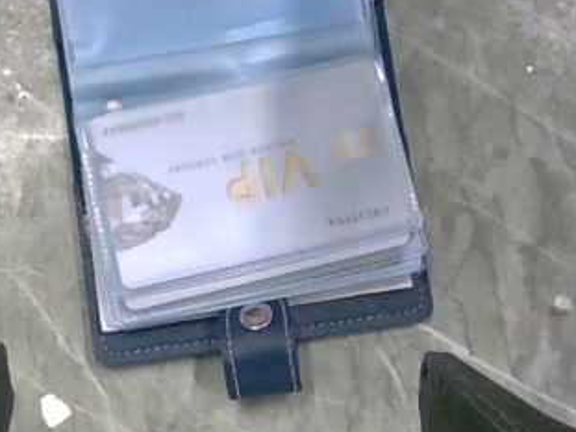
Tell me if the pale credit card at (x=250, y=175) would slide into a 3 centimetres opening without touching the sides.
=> no
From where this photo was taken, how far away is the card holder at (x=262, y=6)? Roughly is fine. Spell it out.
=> twenty-four centimetres
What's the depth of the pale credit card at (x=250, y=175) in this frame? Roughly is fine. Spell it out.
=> twenty-four centimetres
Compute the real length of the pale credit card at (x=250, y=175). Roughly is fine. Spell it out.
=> nine centimetres
